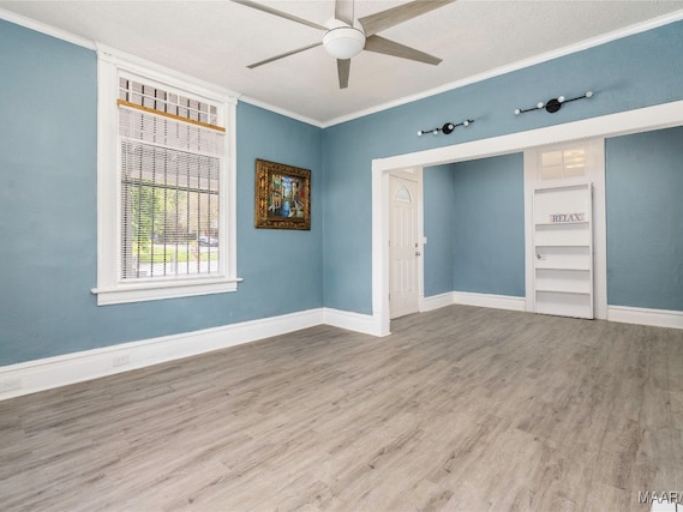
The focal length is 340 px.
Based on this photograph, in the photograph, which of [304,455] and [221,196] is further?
[221,196]

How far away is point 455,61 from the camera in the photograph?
11.4 ft

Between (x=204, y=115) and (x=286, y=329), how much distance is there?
2.95 metres

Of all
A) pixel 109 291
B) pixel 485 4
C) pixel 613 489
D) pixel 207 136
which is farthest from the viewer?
pixel 207 136

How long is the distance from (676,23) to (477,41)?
4.93ft

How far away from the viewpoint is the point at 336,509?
158 centimetres

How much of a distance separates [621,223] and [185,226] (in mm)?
6408

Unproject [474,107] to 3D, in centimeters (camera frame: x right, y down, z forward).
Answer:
(148, -166, 380)

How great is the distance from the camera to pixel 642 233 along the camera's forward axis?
17.3 ft

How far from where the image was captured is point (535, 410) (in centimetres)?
257

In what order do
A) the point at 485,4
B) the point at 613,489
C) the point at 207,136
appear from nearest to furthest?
the point at 613,489 < the point at 485,4 < the point at 207,136

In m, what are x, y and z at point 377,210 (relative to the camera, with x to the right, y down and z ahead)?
(0.49, -0.63, 4.68)

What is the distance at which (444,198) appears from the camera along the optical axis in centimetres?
706

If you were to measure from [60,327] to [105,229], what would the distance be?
3.11 feet

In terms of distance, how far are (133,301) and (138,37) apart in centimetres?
248

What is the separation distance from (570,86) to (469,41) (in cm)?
106

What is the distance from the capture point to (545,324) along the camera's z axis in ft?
17.4

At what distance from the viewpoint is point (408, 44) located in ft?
10.4

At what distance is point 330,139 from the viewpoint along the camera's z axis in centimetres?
524

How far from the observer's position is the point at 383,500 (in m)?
1.64

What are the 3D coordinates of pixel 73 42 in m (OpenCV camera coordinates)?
(-2.42, -1.93, 2.95)

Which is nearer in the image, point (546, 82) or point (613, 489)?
point (613, 489)

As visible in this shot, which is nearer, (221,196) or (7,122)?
(7,122)
